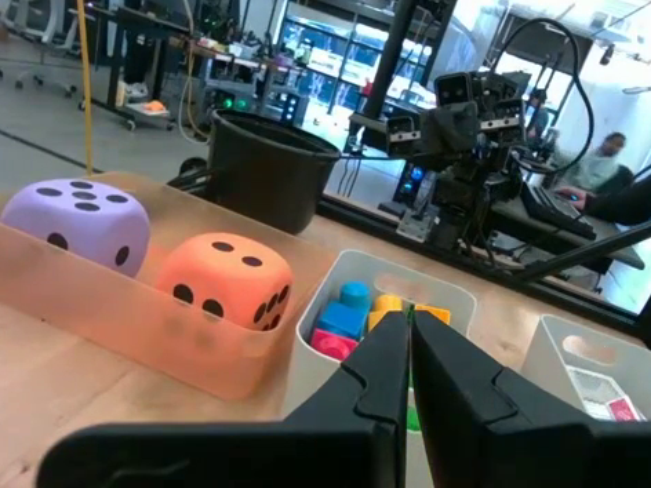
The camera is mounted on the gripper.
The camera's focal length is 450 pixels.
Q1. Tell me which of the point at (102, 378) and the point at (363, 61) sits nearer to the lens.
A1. point at (102, 378)

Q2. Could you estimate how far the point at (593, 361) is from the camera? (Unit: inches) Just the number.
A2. 17.1

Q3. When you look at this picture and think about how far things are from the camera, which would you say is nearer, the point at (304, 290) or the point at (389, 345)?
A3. point at (389, 345)

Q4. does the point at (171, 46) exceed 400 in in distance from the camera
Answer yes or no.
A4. no

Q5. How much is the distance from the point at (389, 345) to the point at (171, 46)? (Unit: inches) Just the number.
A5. 195.9

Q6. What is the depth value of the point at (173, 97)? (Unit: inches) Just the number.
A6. 183.6

